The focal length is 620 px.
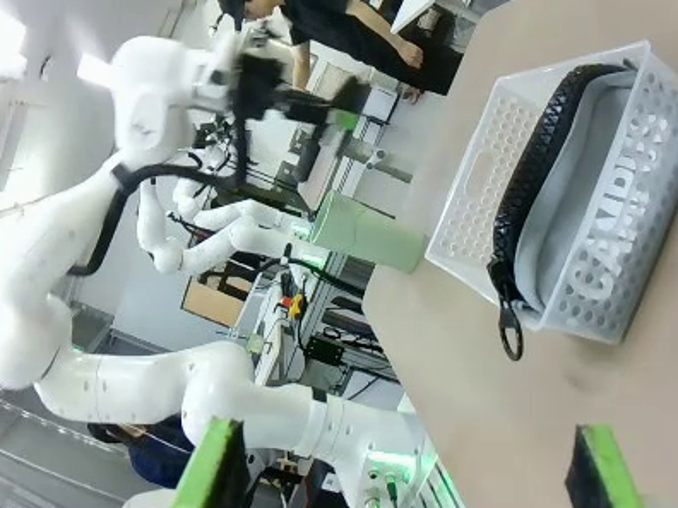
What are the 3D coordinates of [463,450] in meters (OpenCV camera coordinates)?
(0.119, 0.192, 0.573)

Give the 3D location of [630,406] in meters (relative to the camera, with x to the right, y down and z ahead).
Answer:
(0.192, 0.102, 0.370)

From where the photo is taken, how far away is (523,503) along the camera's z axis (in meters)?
0.446

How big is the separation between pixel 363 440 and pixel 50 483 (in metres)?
3.741

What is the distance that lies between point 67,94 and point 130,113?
374.2 centimetres

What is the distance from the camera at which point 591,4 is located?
581 mm

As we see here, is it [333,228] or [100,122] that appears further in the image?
[100,122]

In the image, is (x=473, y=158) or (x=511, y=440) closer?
(x=511, y=440)

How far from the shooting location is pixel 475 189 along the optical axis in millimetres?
668

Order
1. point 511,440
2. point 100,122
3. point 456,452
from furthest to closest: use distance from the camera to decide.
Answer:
point 100,122 → point 456,452 → point 511,440

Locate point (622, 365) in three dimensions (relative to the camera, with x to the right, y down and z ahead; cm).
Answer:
(19.5, 7.8, 39.3)

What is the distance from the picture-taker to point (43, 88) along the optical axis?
3.627 meters

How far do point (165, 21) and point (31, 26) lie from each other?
7.908 ft

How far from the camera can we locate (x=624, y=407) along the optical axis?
37.6 centimetres

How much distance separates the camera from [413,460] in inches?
37.41

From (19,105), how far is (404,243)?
3.308 meters

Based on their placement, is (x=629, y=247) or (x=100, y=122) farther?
(x=100, y=122)

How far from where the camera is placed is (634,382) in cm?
37.5

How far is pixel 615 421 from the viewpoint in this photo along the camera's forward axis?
38.0 cm

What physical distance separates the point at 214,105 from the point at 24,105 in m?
3.259

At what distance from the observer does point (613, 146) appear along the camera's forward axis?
373 mm

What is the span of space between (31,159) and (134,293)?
4.677ft

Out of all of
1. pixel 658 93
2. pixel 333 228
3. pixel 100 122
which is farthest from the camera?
pixel 100 122
